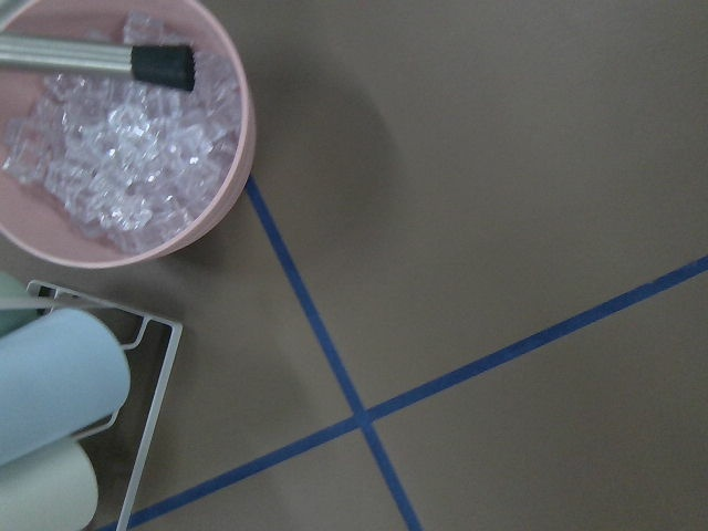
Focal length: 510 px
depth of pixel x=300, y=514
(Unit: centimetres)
39.0
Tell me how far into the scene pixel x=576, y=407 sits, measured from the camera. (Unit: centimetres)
37.2
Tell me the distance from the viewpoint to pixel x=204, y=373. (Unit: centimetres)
40.6
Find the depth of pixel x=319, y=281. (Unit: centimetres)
40.1
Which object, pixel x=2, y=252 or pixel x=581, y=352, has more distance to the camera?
pixel x=2, y=252
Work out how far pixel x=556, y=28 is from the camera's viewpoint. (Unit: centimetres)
39.2
